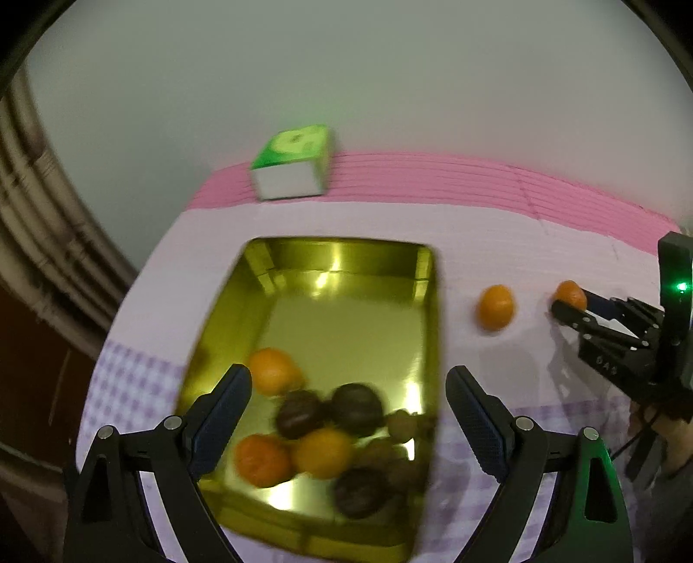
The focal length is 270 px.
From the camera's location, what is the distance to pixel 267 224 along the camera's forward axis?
325 millimetres

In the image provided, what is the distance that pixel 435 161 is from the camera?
0.382m

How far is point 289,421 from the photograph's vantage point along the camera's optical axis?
155 millimetres

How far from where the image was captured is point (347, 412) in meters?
0.160

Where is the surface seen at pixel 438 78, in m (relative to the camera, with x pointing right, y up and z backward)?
(0.136, 0.319, -0.283)

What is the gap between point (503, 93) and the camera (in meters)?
0.272

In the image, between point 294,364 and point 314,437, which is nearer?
point 314,437

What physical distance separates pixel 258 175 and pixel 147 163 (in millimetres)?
402

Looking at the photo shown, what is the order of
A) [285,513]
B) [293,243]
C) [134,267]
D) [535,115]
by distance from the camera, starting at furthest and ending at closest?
[134,267] → [535,115] → [293,243] → [285,513]

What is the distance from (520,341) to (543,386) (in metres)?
0.048

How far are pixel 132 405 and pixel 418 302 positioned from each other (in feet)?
1.027

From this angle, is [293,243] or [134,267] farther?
[134,267]

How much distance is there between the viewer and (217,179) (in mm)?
434

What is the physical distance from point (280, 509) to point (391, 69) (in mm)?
521

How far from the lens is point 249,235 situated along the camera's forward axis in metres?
0.316

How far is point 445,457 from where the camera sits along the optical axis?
0.516 ft

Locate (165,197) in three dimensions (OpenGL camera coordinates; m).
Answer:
(-0.465, 0.243, -0.533)

